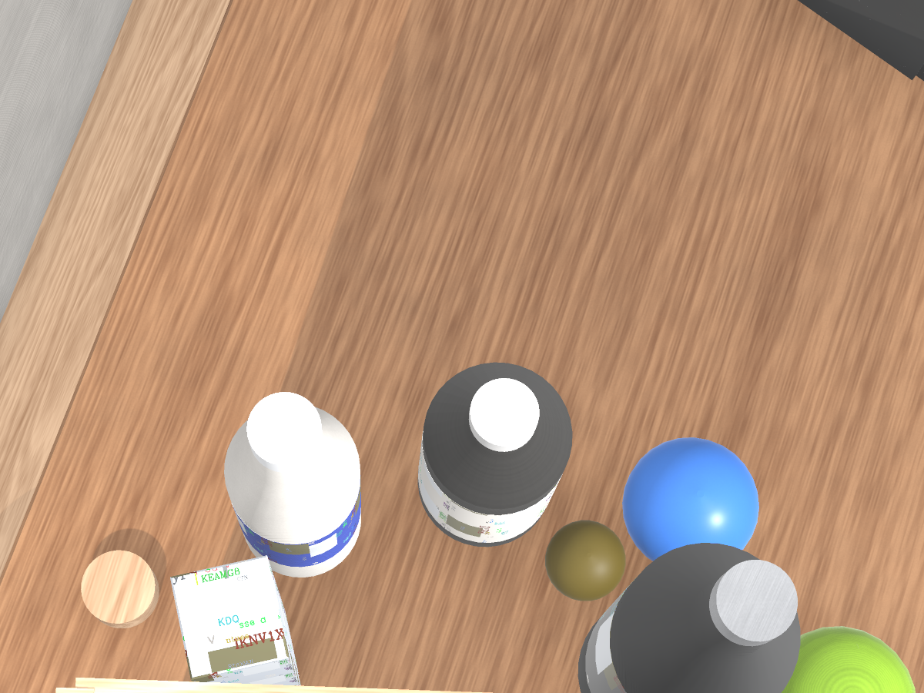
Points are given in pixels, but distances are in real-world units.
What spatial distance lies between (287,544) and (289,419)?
0.121 metres

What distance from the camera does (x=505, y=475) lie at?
0.979 metres

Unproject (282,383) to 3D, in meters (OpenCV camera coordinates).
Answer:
(-0.092, 0.019, 1.126)

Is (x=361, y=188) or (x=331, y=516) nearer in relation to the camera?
(x=331, y=516)

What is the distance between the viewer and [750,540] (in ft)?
3.664

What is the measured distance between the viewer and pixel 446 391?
1.000 meters

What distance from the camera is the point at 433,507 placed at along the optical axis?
1071mm

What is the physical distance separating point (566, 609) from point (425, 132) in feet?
0.852

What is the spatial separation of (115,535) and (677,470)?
0.283 metres

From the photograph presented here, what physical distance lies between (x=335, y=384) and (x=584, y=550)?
0.157 metres

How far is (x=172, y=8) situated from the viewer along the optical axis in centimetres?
202.8

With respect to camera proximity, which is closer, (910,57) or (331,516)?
(331,516)

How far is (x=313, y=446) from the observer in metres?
0.884

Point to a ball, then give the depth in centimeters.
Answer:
[689,497], 105.3 centimeters

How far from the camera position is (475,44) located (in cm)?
117.2

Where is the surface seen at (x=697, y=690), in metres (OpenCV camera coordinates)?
(0.095, 0.138, 0.888)

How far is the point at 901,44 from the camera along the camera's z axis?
1.151m

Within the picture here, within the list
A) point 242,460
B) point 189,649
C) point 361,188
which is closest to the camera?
point 189,649
